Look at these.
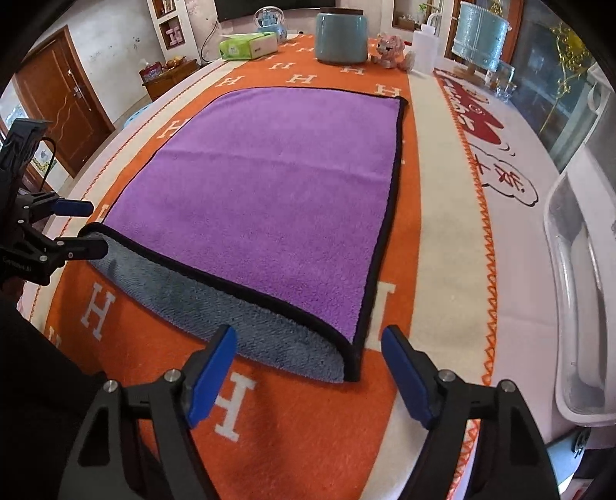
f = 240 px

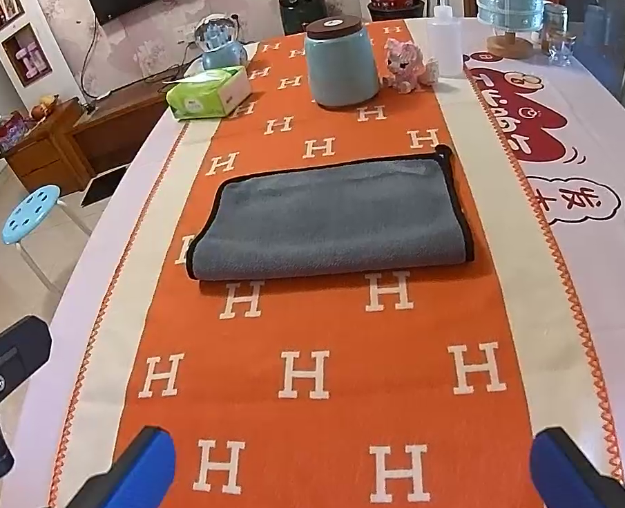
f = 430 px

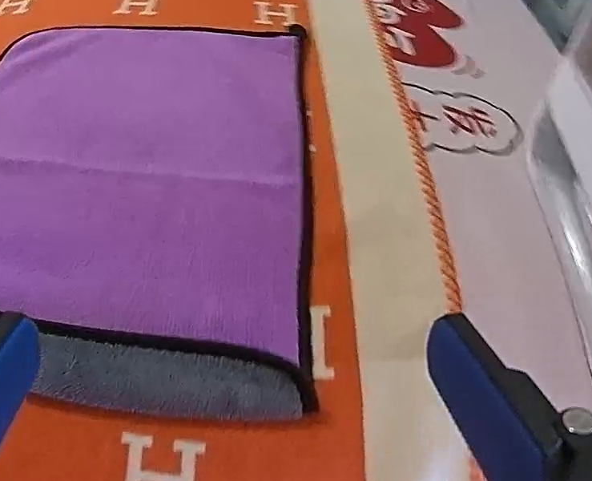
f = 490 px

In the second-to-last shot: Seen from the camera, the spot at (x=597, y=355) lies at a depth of 30 centimetres.
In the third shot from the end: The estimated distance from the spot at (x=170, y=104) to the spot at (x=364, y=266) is 48 centimetres.
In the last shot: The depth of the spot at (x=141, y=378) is 24 centimetres.
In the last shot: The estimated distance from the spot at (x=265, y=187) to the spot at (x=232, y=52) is 16 centimetres.
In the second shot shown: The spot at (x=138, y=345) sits 43 centimetres from the camera.
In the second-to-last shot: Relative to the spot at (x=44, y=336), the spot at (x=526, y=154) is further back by 37 centimetres.
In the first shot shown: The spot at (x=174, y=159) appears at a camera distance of 22 centimetres.
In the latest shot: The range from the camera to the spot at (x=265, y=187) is 34 centimetres.
